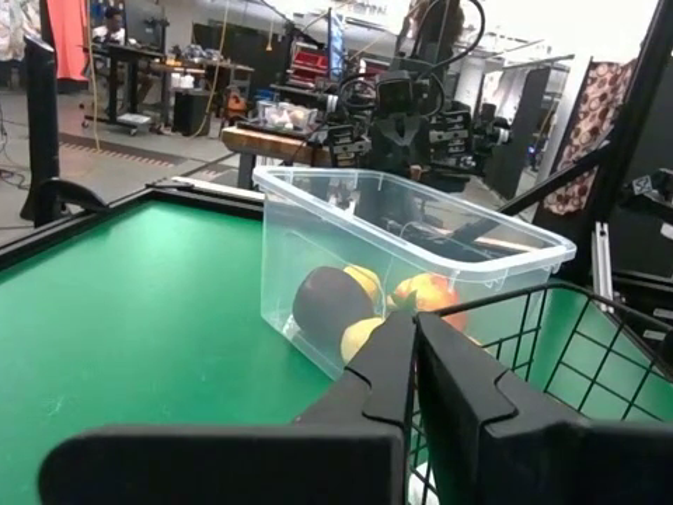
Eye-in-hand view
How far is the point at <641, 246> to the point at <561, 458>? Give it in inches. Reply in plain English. It's about 138.1 inches.
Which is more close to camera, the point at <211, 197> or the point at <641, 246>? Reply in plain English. The nearer one is the point at <211, 197>.
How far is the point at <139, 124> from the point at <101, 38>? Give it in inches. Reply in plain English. approx 37.7 inches
